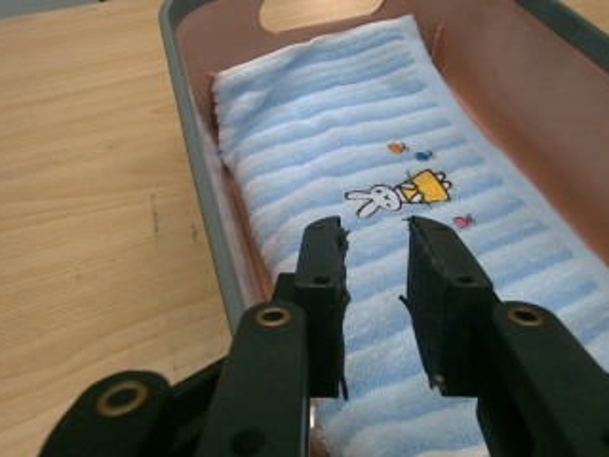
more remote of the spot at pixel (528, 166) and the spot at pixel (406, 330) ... The spot at pixel (528, 166).
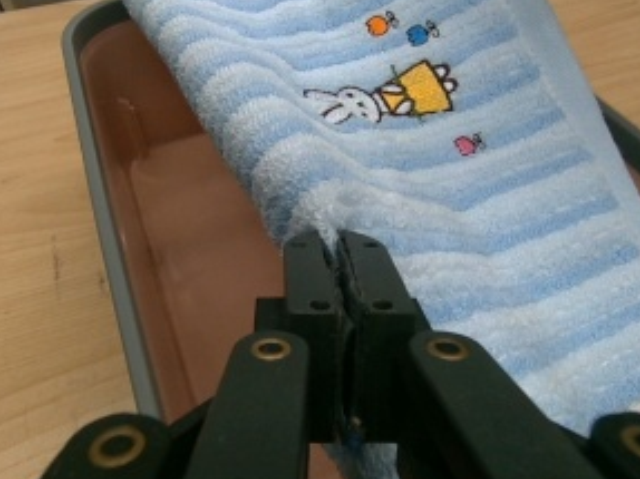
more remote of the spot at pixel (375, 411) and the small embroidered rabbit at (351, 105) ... The small embroidered rabbit at (351, 105).
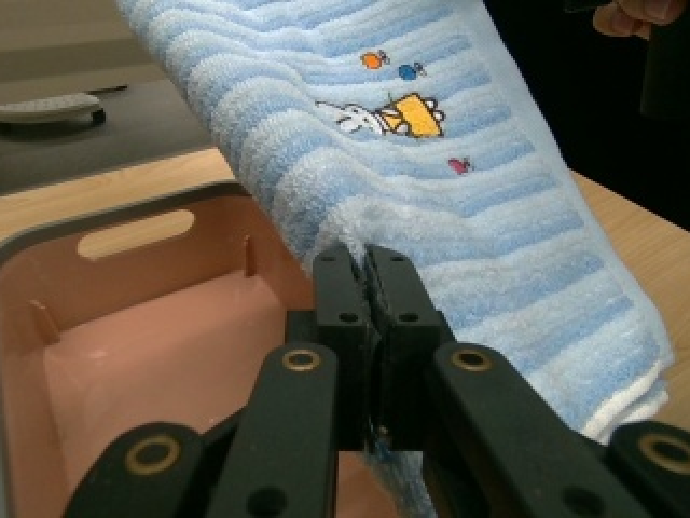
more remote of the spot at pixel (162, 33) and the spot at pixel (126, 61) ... The spot at pixel (126, 61).
